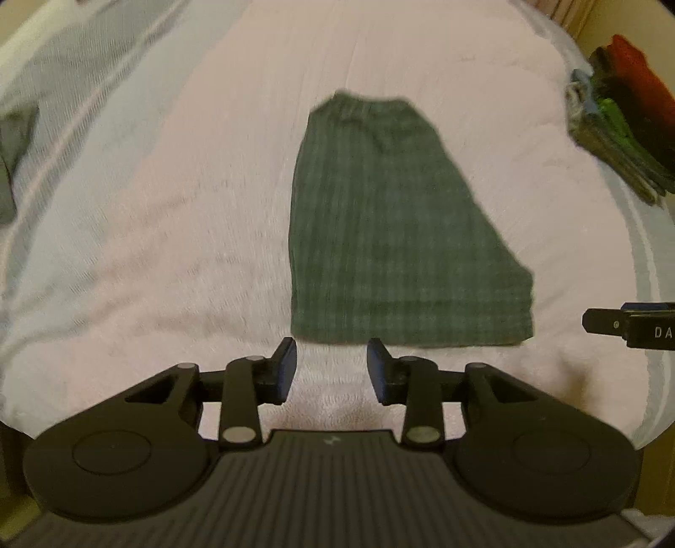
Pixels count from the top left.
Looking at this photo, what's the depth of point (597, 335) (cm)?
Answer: approximately 33.0 cm
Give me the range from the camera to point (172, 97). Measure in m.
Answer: approximately 0.428 m
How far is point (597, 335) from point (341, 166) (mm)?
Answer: approximately 425 mm
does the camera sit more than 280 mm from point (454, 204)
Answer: yep
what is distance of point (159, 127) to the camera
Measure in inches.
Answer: approximately 15.8 in
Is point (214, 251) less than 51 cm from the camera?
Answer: yep
